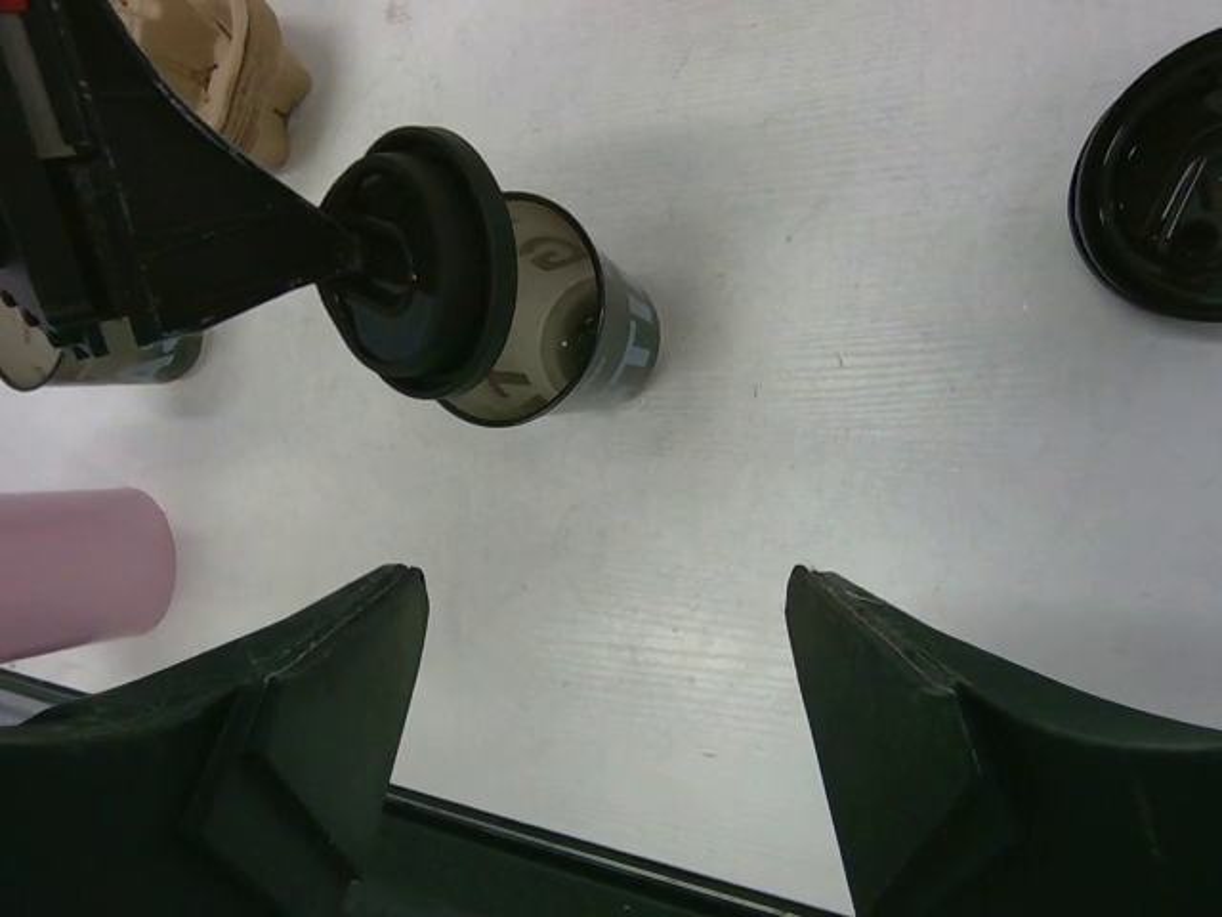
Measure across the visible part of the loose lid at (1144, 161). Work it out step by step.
Physical size ≈ 7.5 cm
Edge pixels: (1144, 73), (1144, 308)
Size in the image = 308 - 73 = 235 px
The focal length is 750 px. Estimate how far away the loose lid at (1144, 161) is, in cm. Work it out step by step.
Distance from the camera = focal length * physical size / size in the image = 750 * 7.5 / 235 = 23.9 cm
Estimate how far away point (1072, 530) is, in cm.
28.0
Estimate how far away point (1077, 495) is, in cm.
27.9
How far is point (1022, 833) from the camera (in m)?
0.064
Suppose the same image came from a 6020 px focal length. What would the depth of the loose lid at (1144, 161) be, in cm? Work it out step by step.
Distance from the camera = focal length * physical size / size in the image = 6020 * 7.5 / 235 = 192.1 cm
